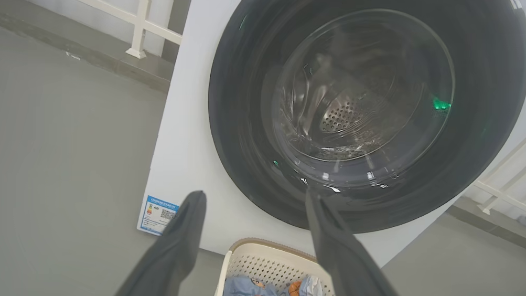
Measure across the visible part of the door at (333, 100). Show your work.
Real span ≈ 47.3 cm
Edges: (208, 100), (523, 100)
Span in pixels = 523 - 208 = 315 px
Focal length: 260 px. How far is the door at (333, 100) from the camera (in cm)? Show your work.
Distance from the camera = focal length × real span / span in pixels = 260 × 47.3 / 315 = 39.0 cm
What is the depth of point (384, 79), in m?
0.435
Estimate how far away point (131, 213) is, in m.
0.636
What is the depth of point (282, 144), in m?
0.484
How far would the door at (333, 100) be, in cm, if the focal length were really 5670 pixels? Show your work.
Distance from the camera = focal length × real span / span in pixels = 5670 × 47.3 / 315 = 851.4 cm
